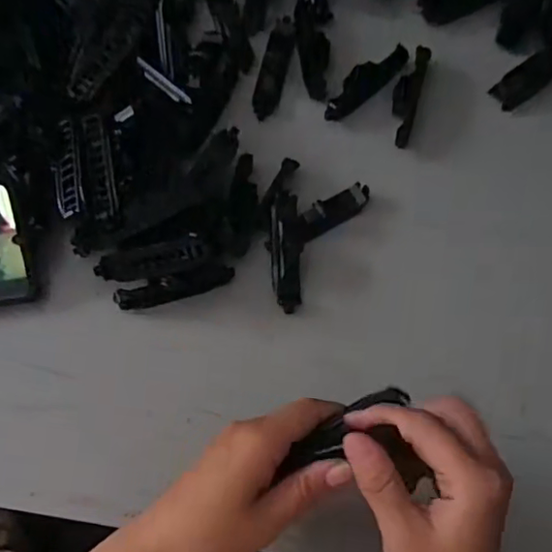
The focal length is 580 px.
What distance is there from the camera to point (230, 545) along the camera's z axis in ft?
0.865

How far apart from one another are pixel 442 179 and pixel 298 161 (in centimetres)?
10.6

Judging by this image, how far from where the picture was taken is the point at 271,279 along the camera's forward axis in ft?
1.360

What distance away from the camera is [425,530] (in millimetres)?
262

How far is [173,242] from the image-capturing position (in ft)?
1.306

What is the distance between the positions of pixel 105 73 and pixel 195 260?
149 mm

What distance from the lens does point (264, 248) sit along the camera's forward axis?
0.419 meters

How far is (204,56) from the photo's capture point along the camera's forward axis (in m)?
0.479

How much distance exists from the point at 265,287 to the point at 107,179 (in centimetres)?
12.5

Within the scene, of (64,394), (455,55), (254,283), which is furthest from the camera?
(455,55)

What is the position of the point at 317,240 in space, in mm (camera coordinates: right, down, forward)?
(28, -20, 428)

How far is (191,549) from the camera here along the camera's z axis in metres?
0.255

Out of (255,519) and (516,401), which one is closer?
(255,519)

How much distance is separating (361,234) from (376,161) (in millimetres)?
60

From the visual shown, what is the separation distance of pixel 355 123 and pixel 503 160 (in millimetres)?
112

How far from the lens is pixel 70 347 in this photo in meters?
0.384

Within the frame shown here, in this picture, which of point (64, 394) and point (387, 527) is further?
point (64, 394)

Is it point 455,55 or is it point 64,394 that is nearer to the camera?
point 64,394

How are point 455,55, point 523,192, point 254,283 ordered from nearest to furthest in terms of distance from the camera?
point 254,283 → point 523,192 → point 455,55

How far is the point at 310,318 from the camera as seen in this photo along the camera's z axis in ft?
1.343

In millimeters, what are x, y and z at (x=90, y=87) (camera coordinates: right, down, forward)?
(-130, -124, 433)

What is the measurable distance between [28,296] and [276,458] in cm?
21.4

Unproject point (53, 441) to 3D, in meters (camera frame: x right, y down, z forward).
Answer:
(-0.149, 0.110, 0.363)
